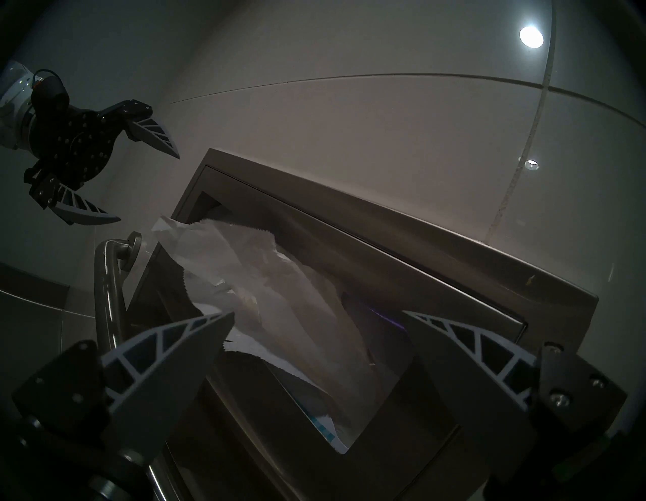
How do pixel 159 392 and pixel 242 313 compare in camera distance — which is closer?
pixel 159 392

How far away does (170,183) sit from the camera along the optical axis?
1.445 feet

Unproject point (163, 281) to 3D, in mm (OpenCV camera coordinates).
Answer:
(-210, 44, 315)

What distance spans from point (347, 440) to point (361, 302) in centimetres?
8.1

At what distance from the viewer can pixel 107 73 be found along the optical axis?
846 mm

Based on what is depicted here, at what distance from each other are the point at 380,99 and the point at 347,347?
0.646 ft

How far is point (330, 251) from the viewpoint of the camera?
0.561 feet

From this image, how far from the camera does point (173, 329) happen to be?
3.14 inches

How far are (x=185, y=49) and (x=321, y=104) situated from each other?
4.198ft

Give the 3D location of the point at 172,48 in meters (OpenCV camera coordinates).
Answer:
(-0.694, -0.950, 0.961)

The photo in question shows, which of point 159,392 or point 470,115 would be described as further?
point 470,115

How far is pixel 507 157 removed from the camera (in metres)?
0.126

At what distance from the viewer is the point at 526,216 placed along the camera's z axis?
0.370 feet

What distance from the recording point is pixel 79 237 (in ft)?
3.427

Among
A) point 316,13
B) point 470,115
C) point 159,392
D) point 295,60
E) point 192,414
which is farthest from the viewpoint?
point 316,13

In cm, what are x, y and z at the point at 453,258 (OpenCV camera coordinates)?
(7.0, 0.5, 12.3)

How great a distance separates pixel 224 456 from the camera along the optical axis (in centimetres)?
16.7

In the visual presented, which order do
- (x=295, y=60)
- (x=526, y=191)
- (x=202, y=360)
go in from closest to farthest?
(x=202, y=360) < (x=526, y=191) < (x=295, y=60)

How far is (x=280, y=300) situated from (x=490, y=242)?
0.436 ft

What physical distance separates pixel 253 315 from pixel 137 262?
369 millimetres

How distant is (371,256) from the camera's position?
0.497ft

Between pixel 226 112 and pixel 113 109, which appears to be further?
pixel 226 112

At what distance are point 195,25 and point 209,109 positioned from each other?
3.352ft
